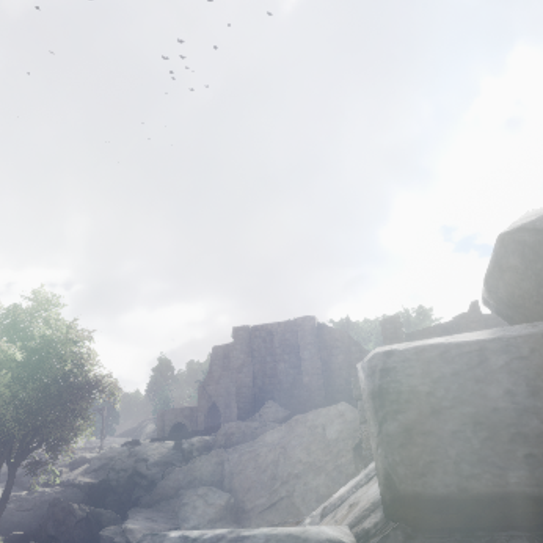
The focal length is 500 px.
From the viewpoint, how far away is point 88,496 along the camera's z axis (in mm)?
32515

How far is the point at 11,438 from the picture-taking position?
1006 inches

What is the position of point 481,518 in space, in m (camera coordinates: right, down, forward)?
(0.49, 0.58, 1.29)

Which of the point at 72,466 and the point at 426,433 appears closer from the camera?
the point at 426,433

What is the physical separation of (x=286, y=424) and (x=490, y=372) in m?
28.9

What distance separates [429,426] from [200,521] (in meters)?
27.7

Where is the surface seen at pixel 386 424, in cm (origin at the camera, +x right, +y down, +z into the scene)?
(30, 41, 141)

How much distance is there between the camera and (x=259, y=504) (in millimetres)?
26019

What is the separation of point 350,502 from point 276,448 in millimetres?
27560

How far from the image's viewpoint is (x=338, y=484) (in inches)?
971

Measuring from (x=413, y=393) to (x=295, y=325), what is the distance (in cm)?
3402

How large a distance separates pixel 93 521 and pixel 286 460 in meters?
11.6

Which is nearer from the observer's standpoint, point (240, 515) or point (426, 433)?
point (426, 433)

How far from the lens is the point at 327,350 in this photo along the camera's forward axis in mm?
34040

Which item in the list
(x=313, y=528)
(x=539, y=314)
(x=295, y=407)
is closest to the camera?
(x=313, y=528)

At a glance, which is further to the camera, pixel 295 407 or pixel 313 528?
pixel 295 407

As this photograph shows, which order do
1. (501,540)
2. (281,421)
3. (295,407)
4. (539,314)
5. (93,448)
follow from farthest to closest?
(93,448)
(295,407)
(281,421)
(539,314)
(501,540)

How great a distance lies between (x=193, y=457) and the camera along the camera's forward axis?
31.1 meters

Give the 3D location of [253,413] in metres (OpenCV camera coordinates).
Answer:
(-1.42, 9.27, 33.63)

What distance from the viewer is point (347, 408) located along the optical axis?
2768 centimetres

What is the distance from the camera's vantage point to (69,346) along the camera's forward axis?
2717 cm

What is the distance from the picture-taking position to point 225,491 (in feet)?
90.7

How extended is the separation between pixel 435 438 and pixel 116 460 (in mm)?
38327
